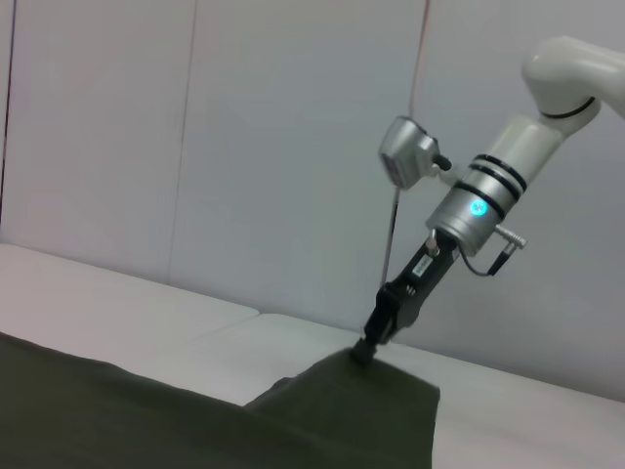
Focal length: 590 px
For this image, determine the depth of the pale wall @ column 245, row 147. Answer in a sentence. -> From the lens, the pale wall @ column 245, row 147 is about 93.1 cm away.
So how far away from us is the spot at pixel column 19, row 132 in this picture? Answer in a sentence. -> The depth of the spot at pixel column 19, row 132 is 108.7 cm.
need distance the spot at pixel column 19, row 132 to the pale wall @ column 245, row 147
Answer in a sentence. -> The actual distance between the spot at pixel column 19, row 132 and the pale wall @ column 245, row 147 is close to 45.5 cm.
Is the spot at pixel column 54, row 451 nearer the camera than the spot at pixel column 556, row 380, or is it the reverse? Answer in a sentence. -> Of the spot at pixel column 54, row 451 and the spot at pixel column 556, row 380, nearest the camera position is the spot at pixel column 54, row 451.
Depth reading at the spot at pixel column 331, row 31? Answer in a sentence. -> The depth at the spot at pixel column 331, row 31 is 86.2 cm.
